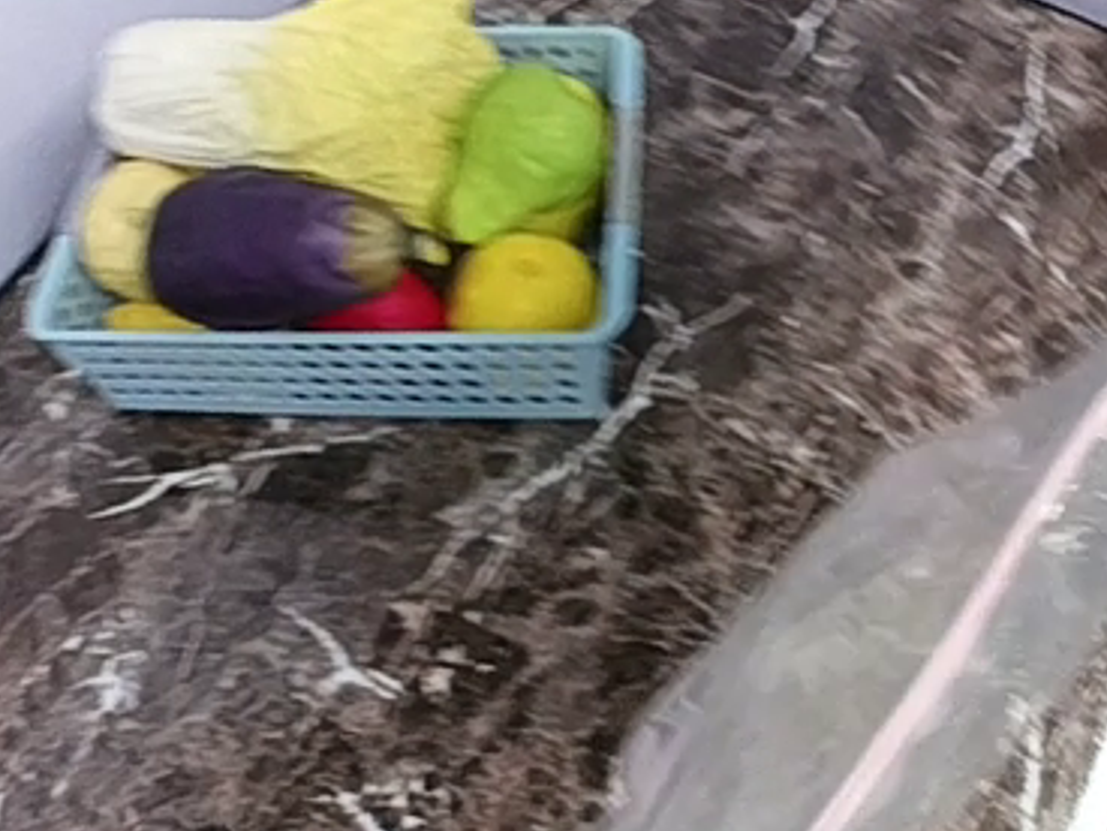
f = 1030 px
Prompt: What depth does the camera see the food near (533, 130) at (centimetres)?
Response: 45.9 cm.

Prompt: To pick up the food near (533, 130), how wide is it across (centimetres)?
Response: 6.6 cm.

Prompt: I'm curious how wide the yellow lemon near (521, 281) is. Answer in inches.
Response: 2.6 in.

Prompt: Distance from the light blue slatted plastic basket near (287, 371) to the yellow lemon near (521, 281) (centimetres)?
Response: 12.0 cm.

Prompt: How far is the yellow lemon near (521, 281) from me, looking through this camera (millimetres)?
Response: 461 mm.

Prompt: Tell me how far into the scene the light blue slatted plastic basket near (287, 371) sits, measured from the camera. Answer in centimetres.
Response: 46.3 cm.

